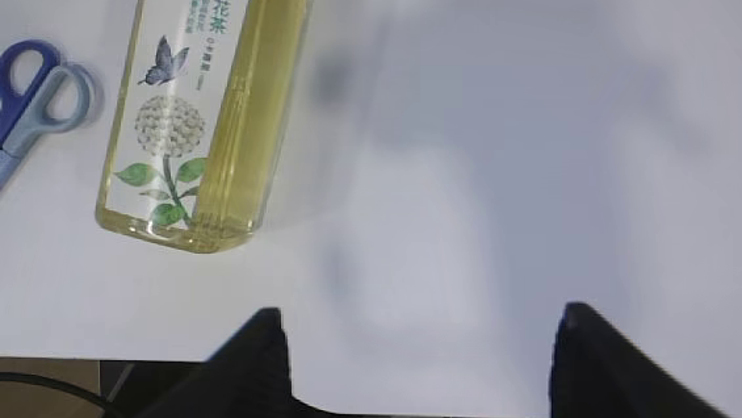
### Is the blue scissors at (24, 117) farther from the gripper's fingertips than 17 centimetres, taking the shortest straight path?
Yes.

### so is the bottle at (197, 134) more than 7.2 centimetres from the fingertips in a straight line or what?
Yes.

